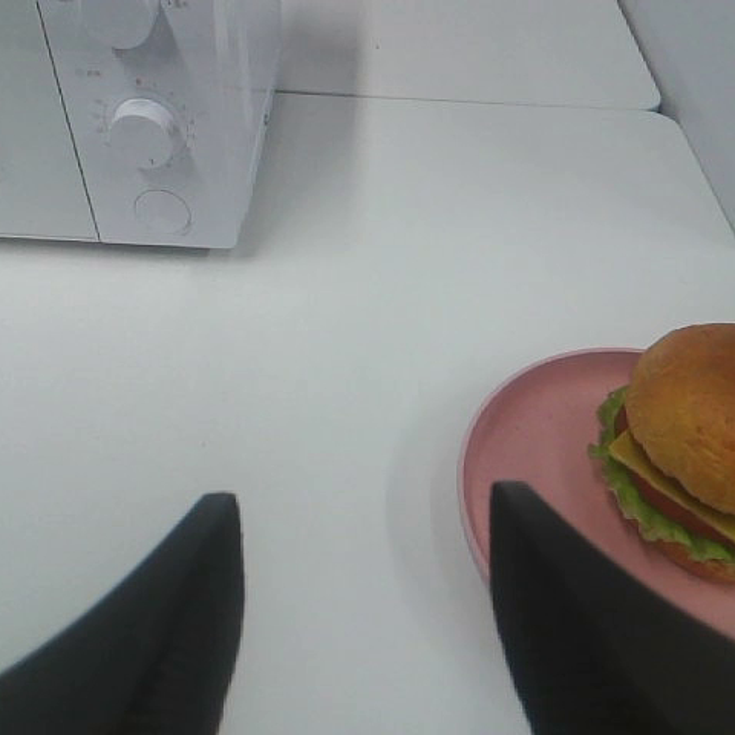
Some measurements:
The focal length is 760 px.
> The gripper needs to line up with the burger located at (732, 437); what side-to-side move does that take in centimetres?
16.9cm right
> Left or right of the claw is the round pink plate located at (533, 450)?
Right
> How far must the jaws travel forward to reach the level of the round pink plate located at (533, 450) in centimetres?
26.8cm
